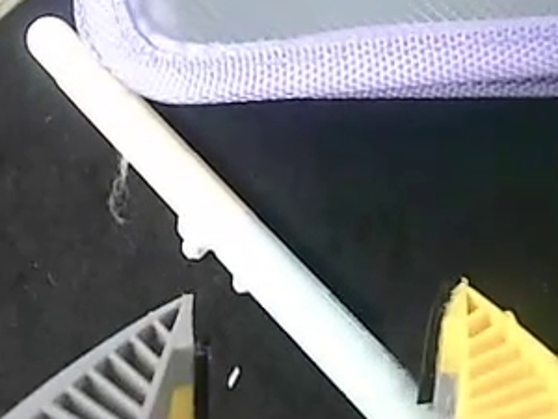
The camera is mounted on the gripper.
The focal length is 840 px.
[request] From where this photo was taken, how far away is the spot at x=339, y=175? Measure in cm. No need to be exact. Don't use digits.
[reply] nineteen centimetres
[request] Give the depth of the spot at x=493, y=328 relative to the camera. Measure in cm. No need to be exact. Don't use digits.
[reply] thirteen centimetres
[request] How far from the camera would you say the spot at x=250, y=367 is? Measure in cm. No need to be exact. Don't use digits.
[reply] nineteen centimetres
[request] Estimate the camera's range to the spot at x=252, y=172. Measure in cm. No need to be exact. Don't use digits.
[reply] twenty centimetres
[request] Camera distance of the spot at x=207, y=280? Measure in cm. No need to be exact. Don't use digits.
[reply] nineteen centimetres
